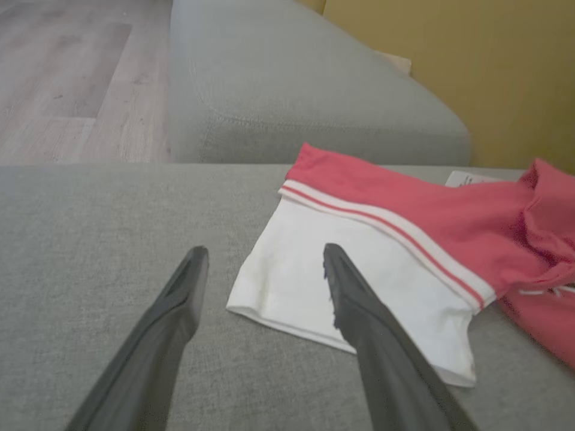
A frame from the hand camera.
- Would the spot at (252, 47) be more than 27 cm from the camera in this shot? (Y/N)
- Y
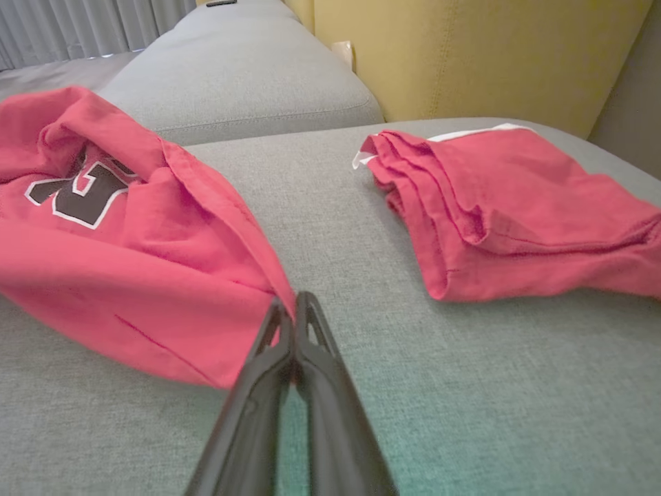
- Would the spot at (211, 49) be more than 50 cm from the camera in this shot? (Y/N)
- Y
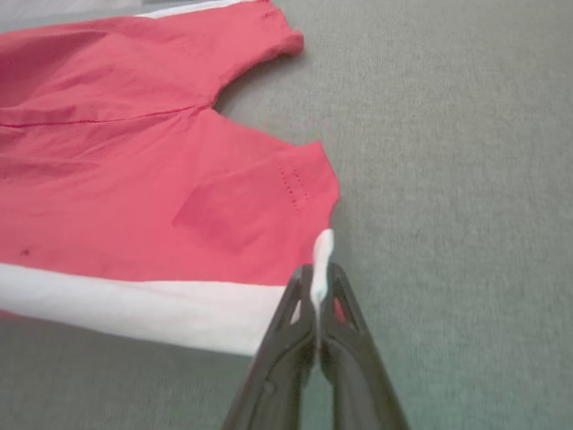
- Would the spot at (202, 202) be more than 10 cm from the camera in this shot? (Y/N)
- Y
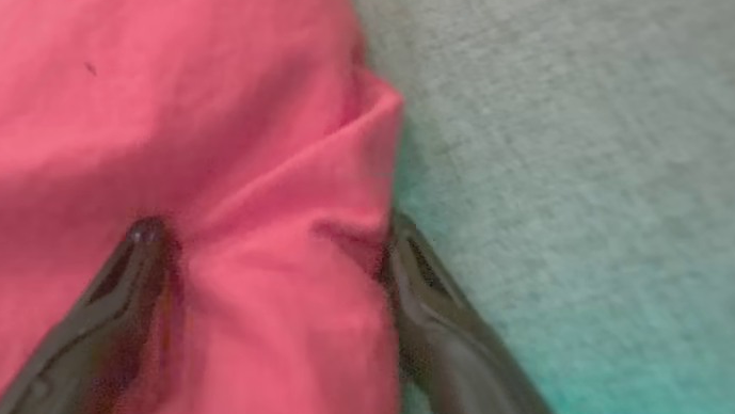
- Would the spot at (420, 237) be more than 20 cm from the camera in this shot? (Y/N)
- N
